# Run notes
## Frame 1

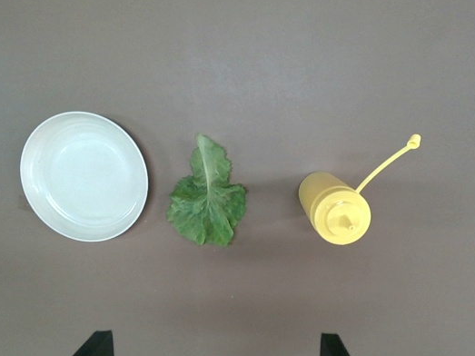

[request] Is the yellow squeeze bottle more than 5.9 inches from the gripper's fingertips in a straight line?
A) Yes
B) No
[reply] A)
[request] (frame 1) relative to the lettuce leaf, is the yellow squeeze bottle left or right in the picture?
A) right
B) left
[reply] A)
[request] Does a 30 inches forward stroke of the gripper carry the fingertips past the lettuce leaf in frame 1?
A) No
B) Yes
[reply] B)
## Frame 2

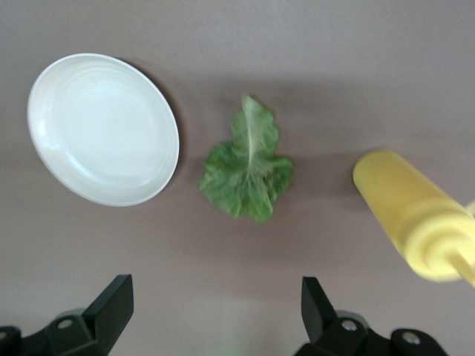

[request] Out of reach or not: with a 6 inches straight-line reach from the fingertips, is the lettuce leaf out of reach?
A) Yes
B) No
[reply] A)
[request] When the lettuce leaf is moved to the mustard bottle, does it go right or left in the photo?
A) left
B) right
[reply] B)
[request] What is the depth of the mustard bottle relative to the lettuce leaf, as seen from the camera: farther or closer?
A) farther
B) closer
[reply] B)
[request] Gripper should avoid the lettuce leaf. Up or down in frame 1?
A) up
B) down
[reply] B)
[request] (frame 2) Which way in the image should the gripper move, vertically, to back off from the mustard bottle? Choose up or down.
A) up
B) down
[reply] B)
